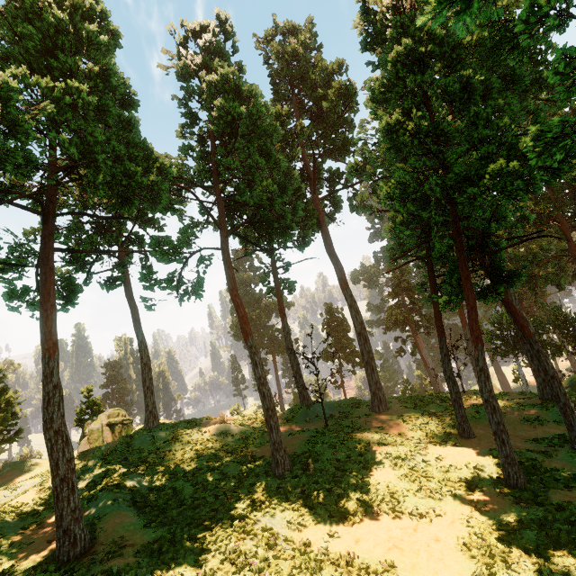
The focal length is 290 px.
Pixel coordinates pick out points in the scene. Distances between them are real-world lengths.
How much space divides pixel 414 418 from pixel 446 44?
873 inches

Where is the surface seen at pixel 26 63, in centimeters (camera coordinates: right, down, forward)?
(-1176, -1010, 1295)

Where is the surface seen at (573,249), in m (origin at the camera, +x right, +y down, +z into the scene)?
(31.41, -4.20, 31.66)

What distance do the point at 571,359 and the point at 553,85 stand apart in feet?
165

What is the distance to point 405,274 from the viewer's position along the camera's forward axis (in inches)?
1944

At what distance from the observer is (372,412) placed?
23562 millimetres

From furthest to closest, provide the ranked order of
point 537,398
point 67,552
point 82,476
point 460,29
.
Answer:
point 537,398 > point 82,476 > point 67,552 > point 460,29

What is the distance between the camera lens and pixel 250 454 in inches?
675

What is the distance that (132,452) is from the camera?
18.9 meters

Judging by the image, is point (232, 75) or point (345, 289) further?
point (345, 289)

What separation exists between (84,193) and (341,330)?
4313cm

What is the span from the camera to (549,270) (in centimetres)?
4219

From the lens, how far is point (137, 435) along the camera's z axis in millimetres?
20594

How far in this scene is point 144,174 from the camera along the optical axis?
16406mm

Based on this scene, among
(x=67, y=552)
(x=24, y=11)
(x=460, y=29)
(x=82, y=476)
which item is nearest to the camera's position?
(x=460, y=29)

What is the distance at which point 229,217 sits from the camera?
861 inches

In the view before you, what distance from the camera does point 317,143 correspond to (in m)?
31.1

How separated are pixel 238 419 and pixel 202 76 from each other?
25.5m

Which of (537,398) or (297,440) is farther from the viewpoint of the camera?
(537,398)

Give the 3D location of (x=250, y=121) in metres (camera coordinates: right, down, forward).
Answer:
(-2.50, -11.13, 19.30)

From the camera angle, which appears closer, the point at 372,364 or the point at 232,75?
the point at 232,75

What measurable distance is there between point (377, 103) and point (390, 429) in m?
20.0

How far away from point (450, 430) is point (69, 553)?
67.7 feet
